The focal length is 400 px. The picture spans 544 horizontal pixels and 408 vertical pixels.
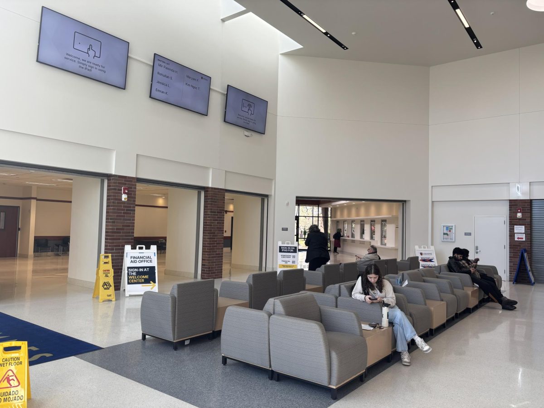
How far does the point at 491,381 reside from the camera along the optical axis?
158 inches

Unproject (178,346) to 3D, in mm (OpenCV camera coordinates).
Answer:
(-1127, 1716, 4793)

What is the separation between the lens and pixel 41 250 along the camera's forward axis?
1630cm

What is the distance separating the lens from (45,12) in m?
6.82

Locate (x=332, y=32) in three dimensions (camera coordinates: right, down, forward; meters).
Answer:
(1.69, -4.80, 11.13)

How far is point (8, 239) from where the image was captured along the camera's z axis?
15375mm

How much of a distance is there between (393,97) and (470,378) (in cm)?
1100

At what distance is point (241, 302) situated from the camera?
582 centimetres

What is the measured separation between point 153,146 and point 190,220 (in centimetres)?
251

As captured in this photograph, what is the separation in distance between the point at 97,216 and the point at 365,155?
8.55m

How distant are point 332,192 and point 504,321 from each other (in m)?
6.98

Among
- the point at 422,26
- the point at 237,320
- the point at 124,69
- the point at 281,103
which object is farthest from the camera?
the point at 281,103

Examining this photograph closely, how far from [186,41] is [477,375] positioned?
8993 millimetres

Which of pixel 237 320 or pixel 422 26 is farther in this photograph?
pixel 422 26

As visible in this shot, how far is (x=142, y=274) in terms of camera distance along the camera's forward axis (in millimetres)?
8094

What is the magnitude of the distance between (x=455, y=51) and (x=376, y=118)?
301 cm

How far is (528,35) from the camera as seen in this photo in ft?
36.5

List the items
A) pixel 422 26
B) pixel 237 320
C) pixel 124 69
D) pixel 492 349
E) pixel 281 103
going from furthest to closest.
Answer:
1. pixel 281 103
2. pixel 422 26
3. pixel 124 69
4. pixel 492 349
5. pixel 237 320

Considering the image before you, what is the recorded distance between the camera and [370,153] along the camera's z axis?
13.2 m

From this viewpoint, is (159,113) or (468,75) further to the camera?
(468,75)

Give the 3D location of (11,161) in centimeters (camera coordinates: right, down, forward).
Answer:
(-438, -72, 670)

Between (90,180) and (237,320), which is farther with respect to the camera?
(90,180)

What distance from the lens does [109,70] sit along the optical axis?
790 centimetres
